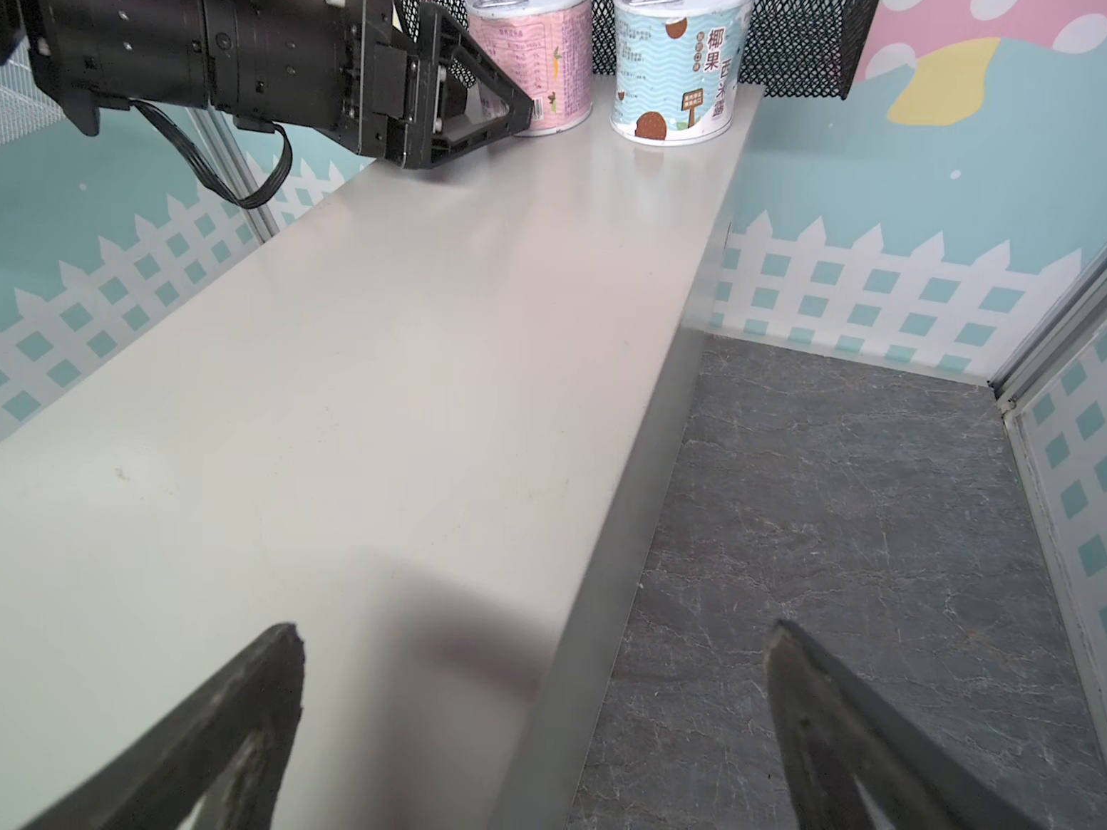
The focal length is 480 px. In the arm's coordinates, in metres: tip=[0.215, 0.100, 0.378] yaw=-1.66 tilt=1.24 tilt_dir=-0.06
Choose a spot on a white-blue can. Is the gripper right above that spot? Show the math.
White-blue can: pixel (680, 15)
Going straight down, the gripper lands at: (535, 689)
Error right in the picture ≈ 0.078 m
Error up in the picture ≈ 0.256 m
Picture right, in the arm's axes = (cos(yaw), sin(yaw)) = (cos(-1.66), sin(-1.66)) = (-0.089, -0.996)
Picture up, in the arm's axes = (-sin(yaw), cos(yaw)) = (0.996, -0.089)
Move = error right * picture right + error up * picture up = 0.078 * (-0.089, -0.996) + 0.256 * (0.996, -0.089) = (0.248, -0.100) m
New position = tip + move = (0.215, 0.100) + (0.248, -0.100) = (0.463, 0.000) m
Distance to move = sqrt(0.248^2 + (-0.100)^2) = 0.267 m
Lined up (within 0.02 m)? 0.267 >= 0.02, so no
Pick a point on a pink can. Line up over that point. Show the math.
Pink can: pixel (527, 15)
Going straight down, the gripper lands at: (535, 689)
Error right in the picture ≈ 0.003 m
Error up in the picture ≈ 0.285 m
Picture right, in the arm's axes = (cos(yaw), sin(yaw)) = (cos(-1.66), sin(-1.66)) = (-0.089, -0.996)
Picture up, in the arm's axes = (-sin(yaw), cos(yaw)) = (0.996, -0.089)
Move = error right * picture right + error up * picture up = 0.003 * (-0.089, -0.996) + 0.285 * (0.996, -0.089) = (0.284, -0.028) m
New position = tip + move = (0.215, 0.100) + (0.284, -0.028) = (0.499, 0.072) m
Distance to move = sqrt(0.284^2 + (-0.028)^2) = 0.285 m
Lined up to begin with (within 0.02 m)? 0.285 >= 0.02, so no
